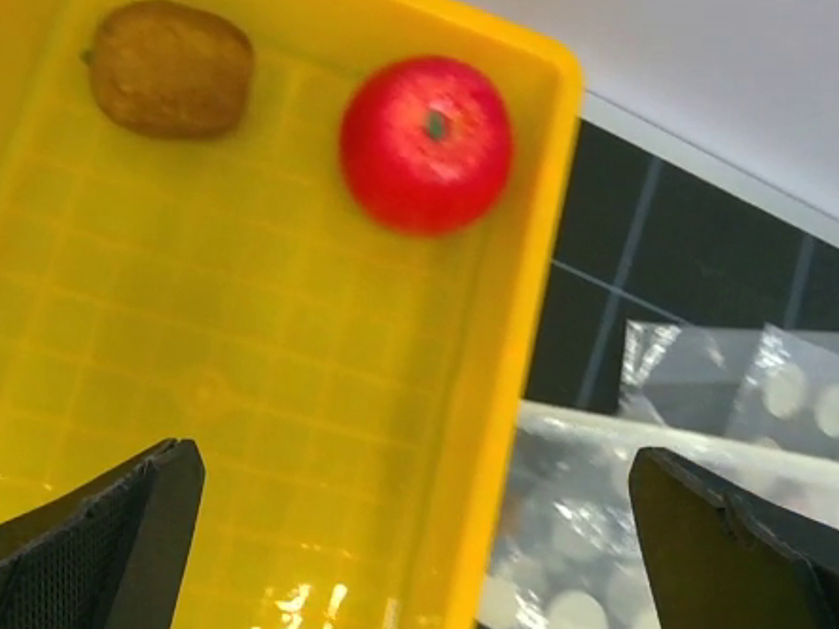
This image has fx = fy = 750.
Query: After a left-right mirror of this image, would the brown kiwi seen at <167, 69> sit in the right or left half?
Result: right
Query: Does the red ball seen at <427, 143> sit sideways between the brown kiwi seen at <167, 69> and the image's left edge?
Result: no
